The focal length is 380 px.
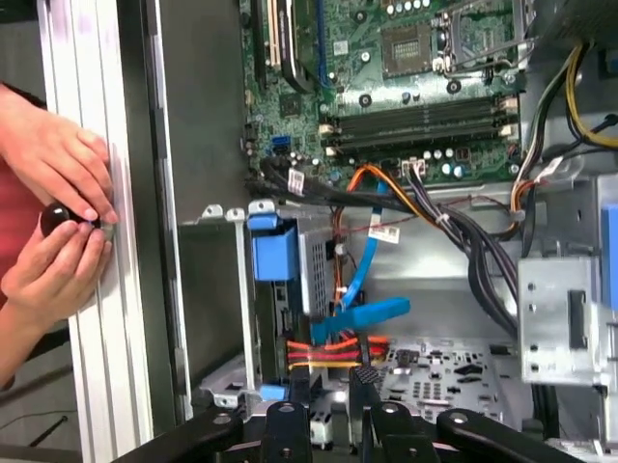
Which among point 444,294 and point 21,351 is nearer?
point 444,294

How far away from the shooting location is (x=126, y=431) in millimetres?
487

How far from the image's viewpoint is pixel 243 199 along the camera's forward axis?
37.0cm

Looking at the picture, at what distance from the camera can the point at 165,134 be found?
0.239m

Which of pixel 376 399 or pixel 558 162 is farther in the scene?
pixel 558 162

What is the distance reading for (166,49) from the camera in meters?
0.243

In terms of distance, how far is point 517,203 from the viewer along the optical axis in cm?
29.5

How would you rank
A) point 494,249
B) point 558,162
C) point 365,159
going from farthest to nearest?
point 365,159, point 494,249, point 558,162

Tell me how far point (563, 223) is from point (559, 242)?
0.015 m

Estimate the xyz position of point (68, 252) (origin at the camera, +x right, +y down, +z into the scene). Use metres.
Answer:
(-0.266, 0.018, 0.424)

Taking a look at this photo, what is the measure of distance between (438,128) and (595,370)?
209 mm

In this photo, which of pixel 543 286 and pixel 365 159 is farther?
pixel 365 159

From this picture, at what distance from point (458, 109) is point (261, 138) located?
0.601 ft

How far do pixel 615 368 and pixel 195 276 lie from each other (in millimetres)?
249

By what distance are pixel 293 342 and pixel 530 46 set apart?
0.278m

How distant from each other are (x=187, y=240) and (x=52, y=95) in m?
0.384

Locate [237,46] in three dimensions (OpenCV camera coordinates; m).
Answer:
(-0.069, -0.187, 0.377)

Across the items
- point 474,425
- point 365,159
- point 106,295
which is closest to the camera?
point 474,425

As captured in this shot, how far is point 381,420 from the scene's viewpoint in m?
0.108

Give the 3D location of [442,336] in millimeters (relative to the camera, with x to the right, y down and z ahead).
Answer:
(127, 94, 357)

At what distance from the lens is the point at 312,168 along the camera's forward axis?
0.366 metres

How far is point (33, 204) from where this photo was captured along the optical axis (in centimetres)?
58.8

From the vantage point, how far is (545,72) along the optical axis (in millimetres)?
308
